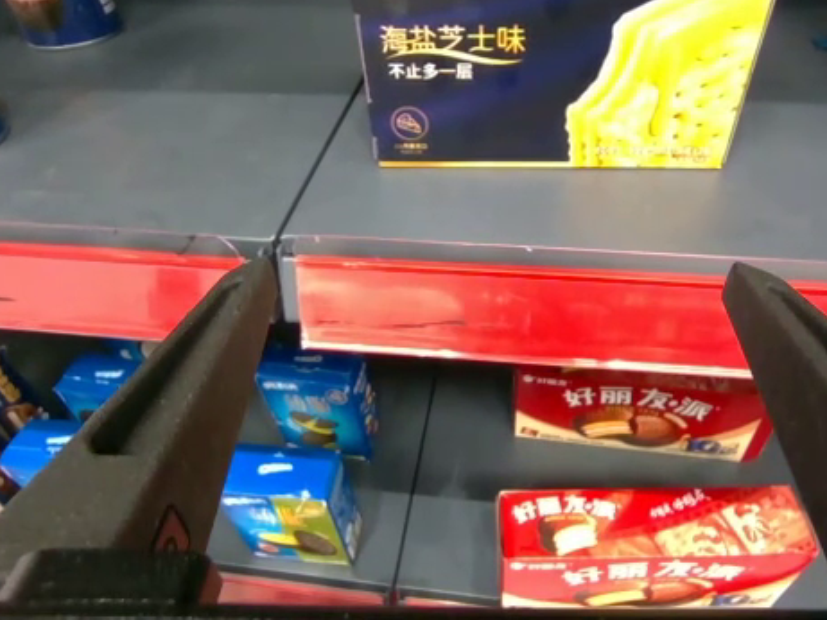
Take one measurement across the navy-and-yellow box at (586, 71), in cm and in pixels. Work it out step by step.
Real span: about 18.6 cm
Edges: (365, 71), (750, 71)
Apparent span = 750 - 365 = 385 px
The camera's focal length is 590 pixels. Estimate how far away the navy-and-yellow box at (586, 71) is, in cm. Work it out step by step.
Depth = focal length * real span / apparent span = 590 * 18.6 / 385 = 28.5 cm
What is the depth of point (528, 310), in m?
0.257
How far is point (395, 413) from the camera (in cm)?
67.3
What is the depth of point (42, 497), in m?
0.068
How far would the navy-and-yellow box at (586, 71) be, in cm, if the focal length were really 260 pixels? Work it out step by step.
Depth = focal length * real span / apparent span = 260 * 18.6 / 385 = 12.6 cm
